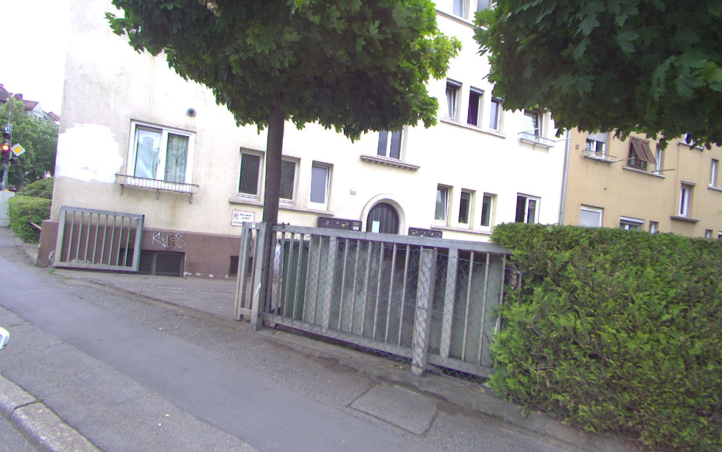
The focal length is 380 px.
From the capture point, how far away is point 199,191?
8.21 meters

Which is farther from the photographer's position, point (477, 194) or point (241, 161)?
point (477, 194)

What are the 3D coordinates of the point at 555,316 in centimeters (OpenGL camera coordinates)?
(143, -64, -275)

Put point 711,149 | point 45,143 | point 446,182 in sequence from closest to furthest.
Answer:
point 711,149
point 446,182
point 45,143

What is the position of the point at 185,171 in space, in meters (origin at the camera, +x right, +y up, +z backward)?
(-3.78, 1.12, -8.17)

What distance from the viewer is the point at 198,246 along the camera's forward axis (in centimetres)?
813

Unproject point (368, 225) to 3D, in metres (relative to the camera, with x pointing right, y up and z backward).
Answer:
(0.21, 0.01, -10.02)

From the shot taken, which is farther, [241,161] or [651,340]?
[241,161]

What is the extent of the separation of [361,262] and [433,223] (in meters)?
7.20

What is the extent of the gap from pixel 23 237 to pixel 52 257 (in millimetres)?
2528

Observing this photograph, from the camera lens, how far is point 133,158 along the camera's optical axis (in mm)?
7786

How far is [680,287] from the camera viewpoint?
2.41 metres

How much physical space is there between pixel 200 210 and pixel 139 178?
128cm

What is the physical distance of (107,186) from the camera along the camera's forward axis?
7.52 metres

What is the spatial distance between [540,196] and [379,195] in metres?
6.11

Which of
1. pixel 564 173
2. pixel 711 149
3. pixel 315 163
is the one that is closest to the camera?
pixel 711 149

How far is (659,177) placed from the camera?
48.4 ft

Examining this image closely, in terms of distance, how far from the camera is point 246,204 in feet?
28.3

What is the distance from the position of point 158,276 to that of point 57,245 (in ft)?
5.83

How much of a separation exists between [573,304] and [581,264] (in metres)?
0.29

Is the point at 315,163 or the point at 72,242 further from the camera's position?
the point at 315,163

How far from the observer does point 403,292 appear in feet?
12.2

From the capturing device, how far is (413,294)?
365 centimetres
